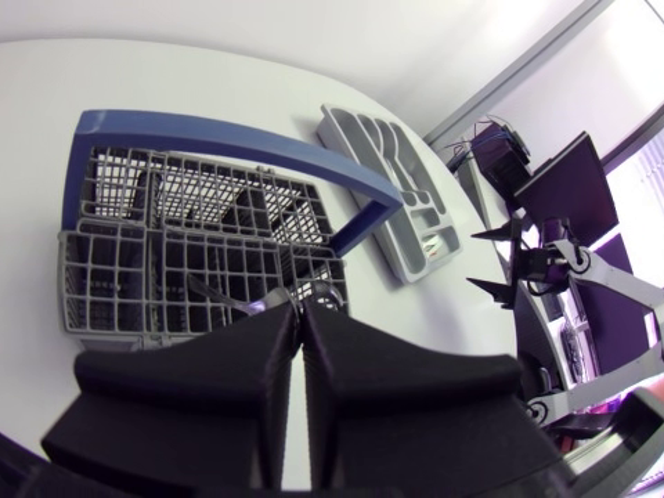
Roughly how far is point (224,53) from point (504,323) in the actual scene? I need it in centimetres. 96.6 centimetres
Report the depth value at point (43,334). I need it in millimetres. 181 millimetres
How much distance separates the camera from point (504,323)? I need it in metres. 0.773 metres
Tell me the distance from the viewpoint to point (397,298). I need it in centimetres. 51.1 centimetres
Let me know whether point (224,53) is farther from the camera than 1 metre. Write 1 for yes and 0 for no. 0
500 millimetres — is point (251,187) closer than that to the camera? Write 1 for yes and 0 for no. 1
